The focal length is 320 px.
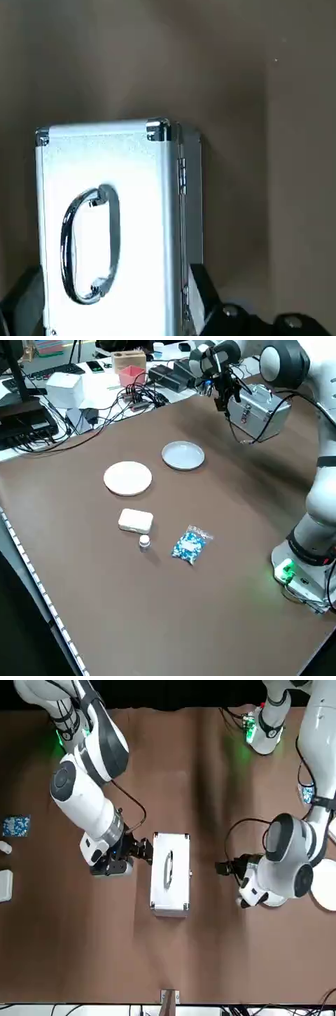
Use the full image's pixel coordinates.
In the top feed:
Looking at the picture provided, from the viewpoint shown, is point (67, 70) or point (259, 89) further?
point (67, 70)

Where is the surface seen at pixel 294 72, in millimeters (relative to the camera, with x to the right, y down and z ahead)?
(155, -118, 405)

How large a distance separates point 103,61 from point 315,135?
313mm

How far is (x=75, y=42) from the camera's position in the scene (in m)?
0.490

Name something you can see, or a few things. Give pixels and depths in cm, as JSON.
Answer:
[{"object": "slim handle", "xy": [66, 251], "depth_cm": 27.5}]

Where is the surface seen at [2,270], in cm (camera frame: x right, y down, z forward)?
(-30.0, 18.7, 55.3)

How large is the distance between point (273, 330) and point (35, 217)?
0.497m

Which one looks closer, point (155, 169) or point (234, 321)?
point (234, 321)

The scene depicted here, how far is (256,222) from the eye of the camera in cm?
42.6

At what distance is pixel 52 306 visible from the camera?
34.1 cm

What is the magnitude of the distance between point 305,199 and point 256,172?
6.5cm

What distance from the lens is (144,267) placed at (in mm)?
311

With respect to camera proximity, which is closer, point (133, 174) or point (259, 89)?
point (133, 174)

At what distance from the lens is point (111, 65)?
0.474 m

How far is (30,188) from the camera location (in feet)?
1.729

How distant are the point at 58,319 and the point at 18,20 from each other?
48.0cm

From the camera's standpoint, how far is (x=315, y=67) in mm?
398

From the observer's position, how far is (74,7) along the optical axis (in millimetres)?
488
